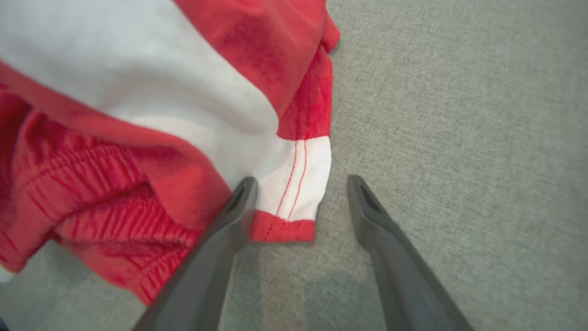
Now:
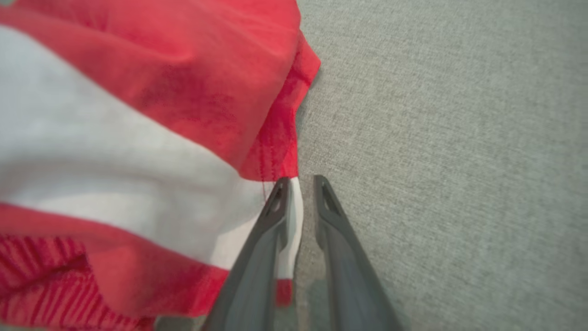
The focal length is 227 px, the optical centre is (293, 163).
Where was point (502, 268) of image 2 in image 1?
[508, 200]
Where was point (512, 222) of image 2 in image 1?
[516, 164]
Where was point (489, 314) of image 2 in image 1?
[499, 237]
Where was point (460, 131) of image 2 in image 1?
[469, 91]
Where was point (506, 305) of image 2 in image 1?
[513, 229]
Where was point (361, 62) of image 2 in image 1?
[379, 33]
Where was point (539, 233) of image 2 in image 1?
[540, 173]
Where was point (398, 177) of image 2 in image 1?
[415, 128]
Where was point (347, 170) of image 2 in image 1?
[370, 123]
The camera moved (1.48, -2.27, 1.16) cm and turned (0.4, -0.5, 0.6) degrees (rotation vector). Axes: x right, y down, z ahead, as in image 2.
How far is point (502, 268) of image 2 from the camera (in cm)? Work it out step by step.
Same point in image 1: (508, 200)
Lens distortion: too large to triangulate
Depth ≈ 7.8 cm
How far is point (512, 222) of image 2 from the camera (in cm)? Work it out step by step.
Same point in image 1: (516, 164)
Lens distortion: too large to triangulate
Depth ≈ 8.3 cm
